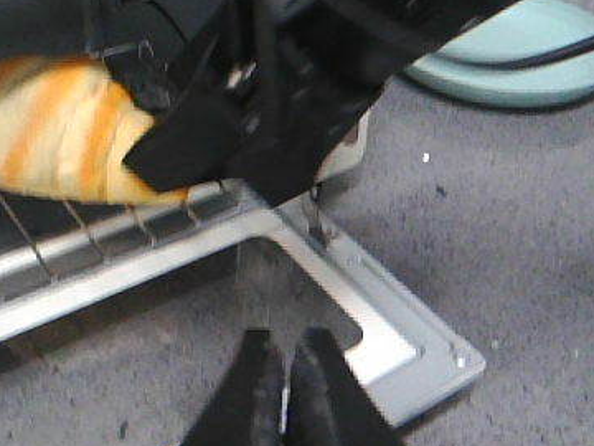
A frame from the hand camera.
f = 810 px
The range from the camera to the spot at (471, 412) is 15.1in.
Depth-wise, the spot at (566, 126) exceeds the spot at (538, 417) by 7.8in.
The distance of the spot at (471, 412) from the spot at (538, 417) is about 1.2in.
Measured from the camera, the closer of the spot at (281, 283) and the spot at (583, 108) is the spot at (281, 283).
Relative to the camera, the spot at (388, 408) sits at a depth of 13.5in.
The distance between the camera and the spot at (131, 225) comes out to 16.3in.
